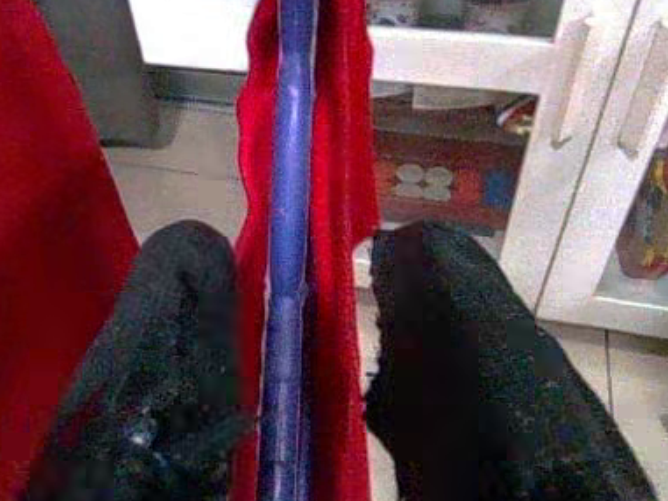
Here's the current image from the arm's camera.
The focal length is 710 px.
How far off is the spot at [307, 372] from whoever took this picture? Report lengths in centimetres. 10.8 cm
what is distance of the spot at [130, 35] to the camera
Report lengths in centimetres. 107.9 cm
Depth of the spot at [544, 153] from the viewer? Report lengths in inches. 32.0 in
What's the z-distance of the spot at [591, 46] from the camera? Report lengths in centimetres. 69.6 cm
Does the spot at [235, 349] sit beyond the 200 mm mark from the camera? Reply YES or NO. NO
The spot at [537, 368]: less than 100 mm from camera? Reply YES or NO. YES
